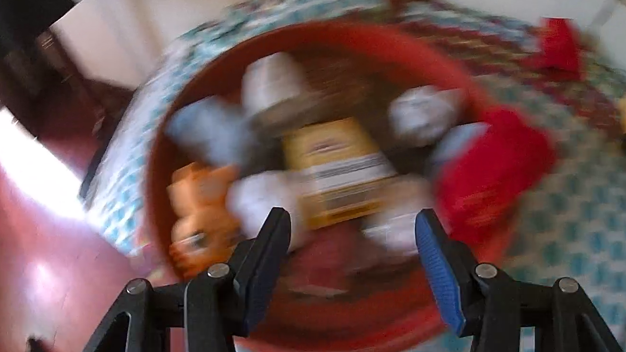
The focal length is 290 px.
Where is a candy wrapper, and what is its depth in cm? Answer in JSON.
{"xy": [423, 112], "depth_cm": 24.1}
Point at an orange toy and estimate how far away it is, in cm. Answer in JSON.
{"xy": [207, 233], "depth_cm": 17.3}
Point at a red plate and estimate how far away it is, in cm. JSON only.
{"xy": [307, 331], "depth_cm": 17.3}
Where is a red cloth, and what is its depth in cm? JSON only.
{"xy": [479, 185], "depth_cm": 16.8}
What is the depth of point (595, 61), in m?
0.353
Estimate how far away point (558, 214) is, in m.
0.220
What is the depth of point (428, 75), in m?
0.308
